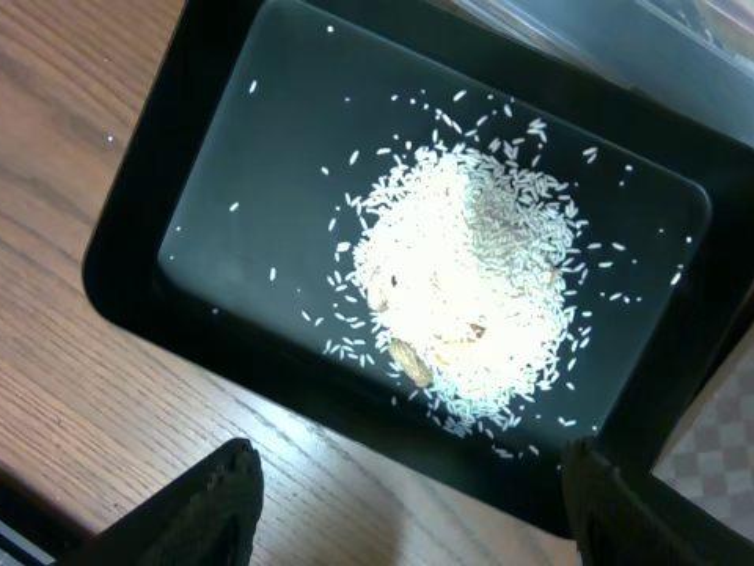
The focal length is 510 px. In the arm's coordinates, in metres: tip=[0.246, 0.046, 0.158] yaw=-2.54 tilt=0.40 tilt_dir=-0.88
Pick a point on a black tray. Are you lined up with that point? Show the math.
Black tray: at (231, 147)
Going straight down, the gripper lands at: (418, 332)
Gap right in the picture ≈ -0.097 m
Gap up in the picture ≈ 0.093 m
Picture right, in the arm's axes = (cos(yaw), sin(yaw)) = (cos(-2.54), sin(-2.54)) = (-0.824, -0.566)
Picture up, in the arm's axes = (-sin(yaw), cos(yaw)) = (0.566, -0.824)
Move = gap right * picture right + gap up * picture up = -0.097 * (-0.824, -0.566) + 0.093 * (0.566, -0.824) = (0.133, -0.022) m
New position = tip + move = (0.246, 0.046) + (0.133, -0.022) = (0.379, 0.024) m
Distance to move = sqrt(0.133^2 + (-0.022)^2) = 0.135 m
Lined up (within 0.02 m)? 0.135 >= 0.02, so no
